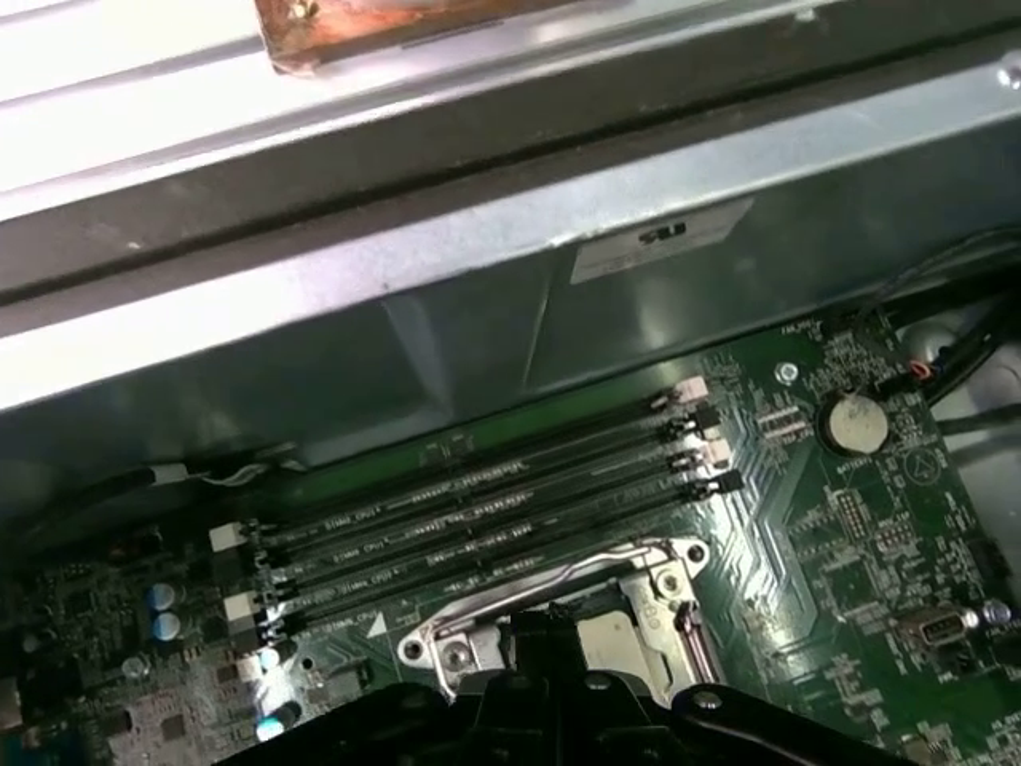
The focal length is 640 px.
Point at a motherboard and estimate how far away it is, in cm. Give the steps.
Position in the image: (756, 487)
Edge pixels: (102, 542), (993, 542)
Apparent span = 993 − 102 = 891 px
True span ≈ 28.6 cm
Distance from the camera = focal length × true span ÷ apparent span = 640 × 28.6 ÷ 891 = 20.5 cm
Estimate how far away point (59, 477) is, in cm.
13.4
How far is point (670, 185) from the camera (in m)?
0.066
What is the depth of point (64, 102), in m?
0.248
